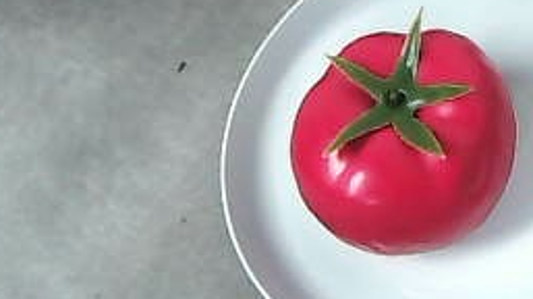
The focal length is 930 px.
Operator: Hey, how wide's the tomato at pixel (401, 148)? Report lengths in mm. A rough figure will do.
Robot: 75 millimeters
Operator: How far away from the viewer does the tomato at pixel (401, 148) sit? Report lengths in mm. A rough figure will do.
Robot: 307 millimeters
